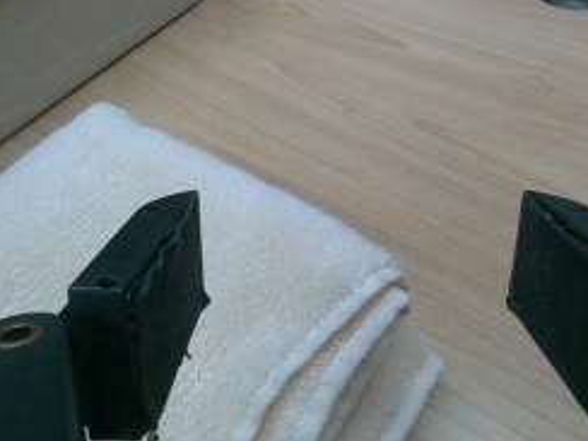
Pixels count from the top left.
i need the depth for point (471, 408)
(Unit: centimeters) 17.8 cm
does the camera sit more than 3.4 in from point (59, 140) yes
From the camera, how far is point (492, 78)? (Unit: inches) 10.8 in
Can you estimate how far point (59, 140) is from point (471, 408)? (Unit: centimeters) 17.4 cm
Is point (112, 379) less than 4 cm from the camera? no
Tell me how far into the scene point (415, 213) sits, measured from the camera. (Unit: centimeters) 22.7 cm
